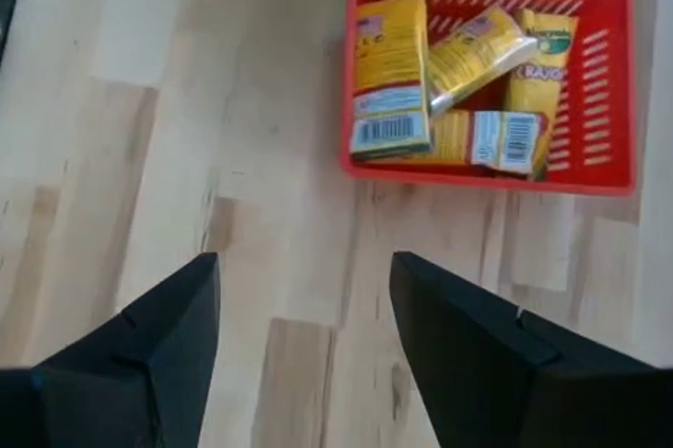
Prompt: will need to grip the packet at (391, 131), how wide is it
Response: 34 millimetres.

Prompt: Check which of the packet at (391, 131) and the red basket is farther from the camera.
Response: The red basket.

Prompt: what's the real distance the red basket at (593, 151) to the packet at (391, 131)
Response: 125 millimetres.

